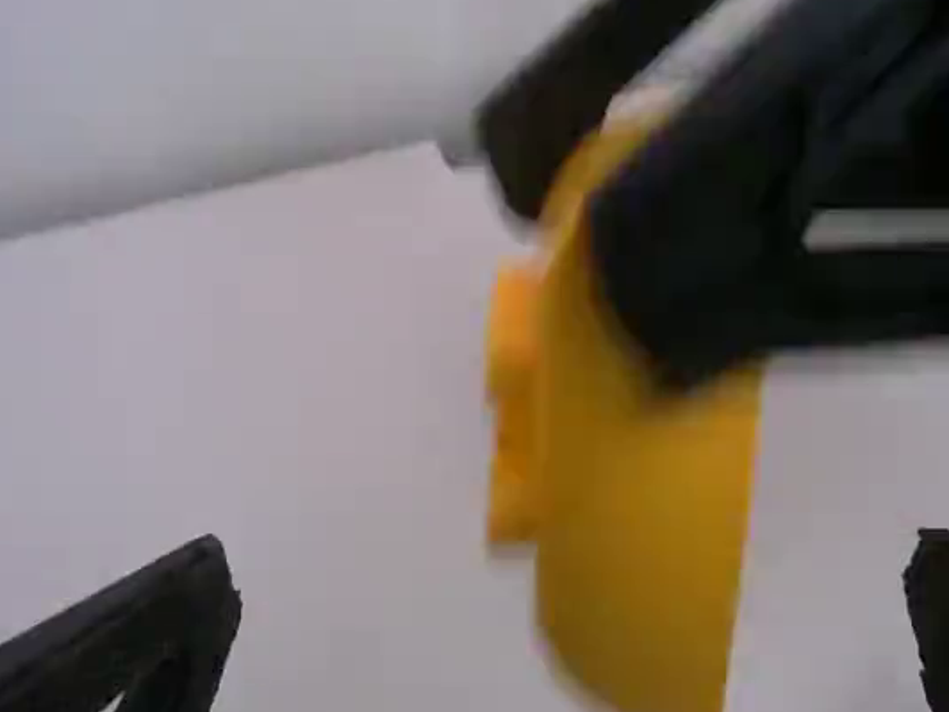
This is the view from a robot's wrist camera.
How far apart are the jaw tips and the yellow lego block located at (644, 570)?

Looks like 34 millimeters.

